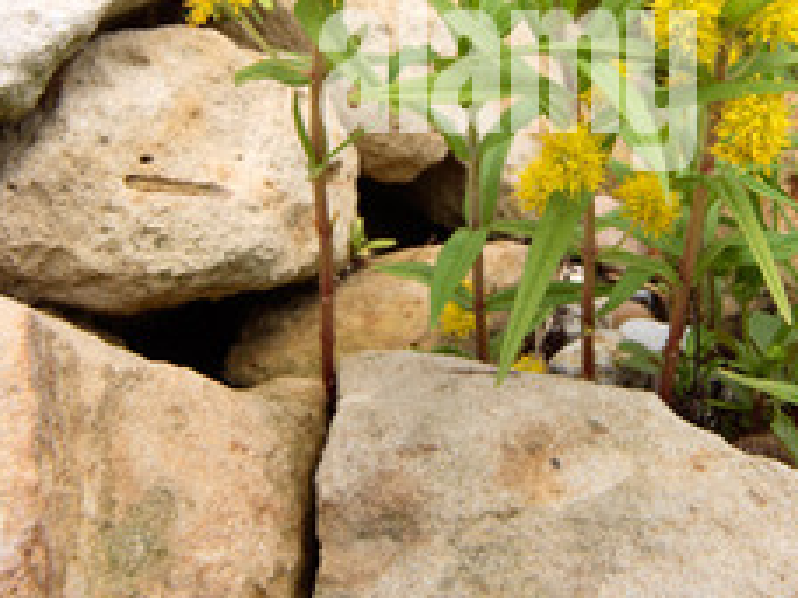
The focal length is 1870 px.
Q: How wide is the plant stem @ (323, 232) from the gripper's point of view (cm)? Reply in plain English.
A: The width of the plant stem @ (323, 232) is 0.5 centimeters.
